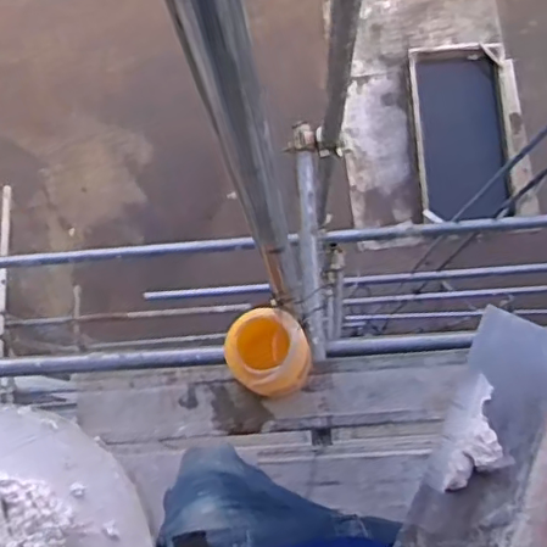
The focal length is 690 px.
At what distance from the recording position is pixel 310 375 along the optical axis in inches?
61.30

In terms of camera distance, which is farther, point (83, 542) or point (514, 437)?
point (83, 542)

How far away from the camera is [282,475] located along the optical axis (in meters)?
1.478

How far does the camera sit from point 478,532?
1.881ft

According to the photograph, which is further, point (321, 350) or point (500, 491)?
point (321, 350)

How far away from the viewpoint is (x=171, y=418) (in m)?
1.528

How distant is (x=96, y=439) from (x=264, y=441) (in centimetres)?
35.6

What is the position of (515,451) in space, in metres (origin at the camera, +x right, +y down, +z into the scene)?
(0.213, 0.156, 0.595)

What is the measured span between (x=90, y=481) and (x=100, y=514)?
69 millimetres

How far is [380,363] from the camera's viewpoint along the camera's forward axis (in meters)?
1.536

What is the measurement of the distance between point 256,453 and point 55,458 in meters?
0.420

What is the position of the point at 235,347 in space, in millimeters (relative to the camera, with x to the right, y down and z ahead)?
(-72, 143, 1329)

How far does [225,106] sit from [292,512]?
0.440m

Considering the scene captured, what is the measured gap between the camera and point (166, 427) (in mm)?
1517

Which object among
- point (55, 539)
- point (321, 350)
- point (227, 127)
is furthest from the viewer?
point (321, 350)

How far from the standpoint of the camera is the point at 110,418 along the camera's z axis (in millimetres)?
1517

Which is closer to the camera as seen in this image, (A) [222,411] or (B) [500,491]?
(B) [500,491]

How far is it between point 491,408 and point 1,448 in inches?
46.15

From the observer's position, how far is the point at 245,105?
1.777 feet

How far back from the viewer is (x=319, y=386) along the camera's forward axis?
1.540 m

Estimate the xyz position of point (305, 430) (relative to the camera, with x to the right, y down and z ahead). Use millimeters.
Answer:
(71, 351, 1539)

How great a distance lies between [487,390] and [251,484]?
0.343 metres

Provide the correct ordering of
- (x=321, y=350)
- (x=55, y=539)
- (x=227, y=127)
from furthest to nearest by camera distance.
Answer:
(x=321, y=350), (x=55, y=539), (x=227, y=127)
